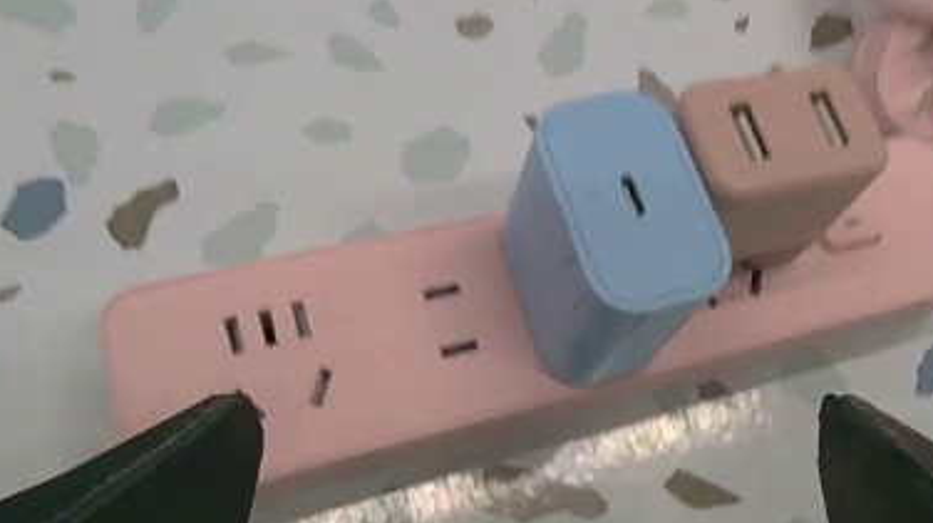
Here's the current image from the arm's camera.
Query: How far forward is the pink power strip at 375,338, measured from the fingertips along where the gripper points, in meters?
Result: 0.035 meters from the fingertips.
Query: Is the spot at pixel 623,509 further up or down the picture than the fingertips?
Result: The spot at pixel 623,509 is further down in the picture.
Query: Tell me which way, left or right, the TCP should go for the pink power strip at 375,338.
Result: From what I can see, left.
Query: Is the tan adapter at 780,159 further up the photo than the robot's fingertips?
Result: Yep.
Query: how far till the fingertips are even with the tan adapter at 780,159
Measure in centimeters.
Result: 5.1 centimeters or so.
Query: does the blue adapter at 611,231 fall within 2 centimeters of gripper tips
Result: Nope
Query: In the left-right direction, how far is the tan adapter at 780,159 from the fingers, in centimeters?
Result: 4.4 centimeters right, roughly.
